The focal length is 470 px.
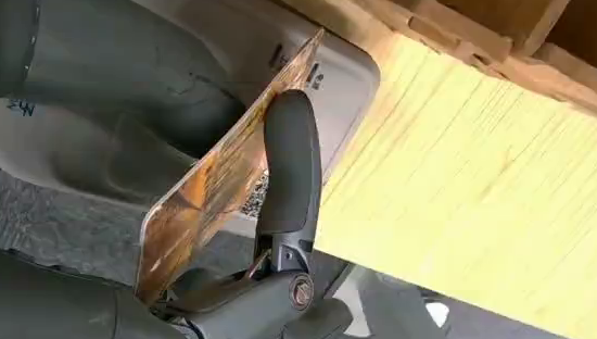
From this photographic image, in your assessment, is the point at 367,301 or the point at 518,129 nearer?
the point at 518,129

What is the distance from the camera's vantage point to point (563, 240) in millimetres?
360

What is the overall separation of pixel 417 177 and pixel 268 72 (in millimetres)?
117

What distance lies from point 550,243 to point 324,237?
0.653 ft

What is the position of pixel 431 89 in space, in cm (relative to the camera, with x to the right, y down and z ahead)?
(6.5, -3.9, 23.7)

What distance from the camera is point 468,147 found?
26.8 centimetres

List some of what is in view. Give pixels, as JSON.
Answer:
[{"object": "orange patterned card", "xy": [221, 180]}]

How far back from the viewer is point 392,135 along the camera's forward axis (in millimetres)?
241

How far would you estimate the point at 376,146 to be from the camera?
24.0 cm

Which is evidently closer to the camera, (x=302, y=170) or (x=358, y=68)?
(x=302, y=170)

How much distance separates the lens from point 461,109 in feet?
0.826

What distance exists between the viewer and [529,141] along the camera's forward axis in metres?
0.288

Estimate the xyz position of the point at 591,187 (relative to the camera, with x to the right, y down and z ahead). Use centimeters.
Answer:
(20.2, 1.3, 33.9)

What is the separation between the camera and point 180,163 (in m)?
0.179

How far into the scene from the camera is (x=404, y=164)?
0.834 ft

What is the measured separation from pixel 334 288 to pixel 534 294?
1.076 m

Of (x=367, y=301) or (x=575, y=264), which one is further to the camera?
(x=367, y=301)

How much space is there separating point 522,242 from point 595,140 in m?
0.081
